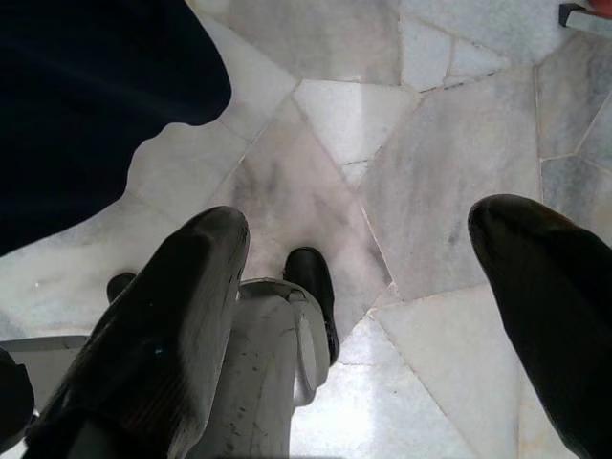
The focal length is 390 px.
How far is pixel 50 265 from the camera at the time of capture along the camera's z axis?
0.643 metres

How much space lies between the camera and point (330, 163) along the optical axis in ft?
2.000

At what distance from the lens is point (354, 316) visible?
0.620 meters

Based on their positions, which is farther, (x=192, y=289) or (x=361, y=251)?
(x=361, y=251)

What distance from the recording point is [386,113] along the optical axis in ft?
1.974

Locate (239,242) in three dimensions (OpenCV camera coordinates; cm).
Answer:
(-1.6, 0.4, 9.2)

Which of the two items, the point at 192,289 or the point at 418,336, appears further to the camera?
the point at 418,336

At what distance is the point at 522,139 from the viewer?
59.9 cm

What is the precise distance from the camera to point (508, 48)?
1.942 feet

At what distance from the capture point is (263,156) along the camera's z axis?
616 millimetres

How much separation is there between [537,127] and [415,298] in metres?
0.327

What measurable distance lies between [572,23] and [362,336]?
558mm

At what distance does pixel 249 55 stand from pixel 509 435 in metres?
0.737

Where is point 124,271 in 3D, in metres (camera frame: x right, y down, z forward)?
(-0.301, 0.076, 0.638)

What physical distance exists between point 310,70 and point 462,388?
56.1 centimetres

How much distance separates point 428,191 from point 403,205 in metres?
0.045

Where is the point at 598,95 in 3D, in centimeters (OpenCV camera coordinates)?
(44.7, -19.9, 59.3)

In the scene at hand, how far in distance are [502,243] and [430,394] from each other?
0.620 m

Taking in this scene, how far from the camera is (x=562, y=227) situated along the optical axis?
0.243 ft

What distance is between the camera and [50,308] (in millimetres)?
649

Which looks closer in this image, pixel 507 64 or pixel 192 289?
pixel 192 289
